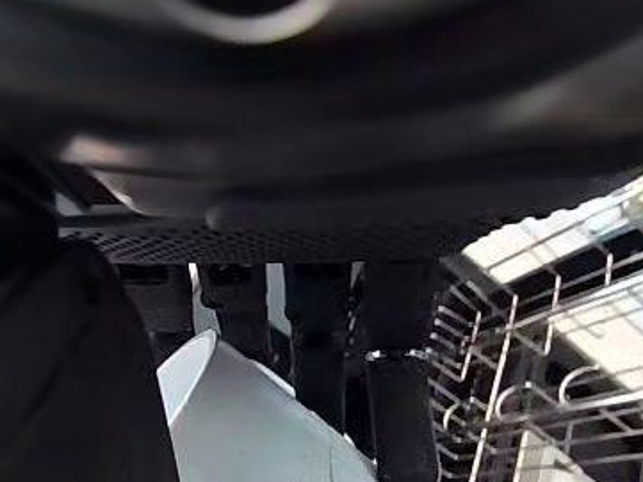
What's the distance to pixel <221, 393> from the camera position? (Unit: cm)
Its depth is about 12.9 centimeters.
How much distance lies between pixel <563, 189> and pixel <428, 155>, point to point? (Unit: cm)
2.1 centimeters or so.
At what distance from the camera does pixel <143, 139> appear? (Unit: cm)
5.5 centimeters, roughly.
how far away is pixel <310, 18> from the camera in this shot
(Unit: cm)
The camera is 4.9 centimeters from pixel <310, 18>.
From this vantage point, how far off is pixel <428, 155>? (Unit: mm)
63 millimeters or so.
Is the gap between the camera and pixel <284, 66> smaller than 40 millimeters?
No
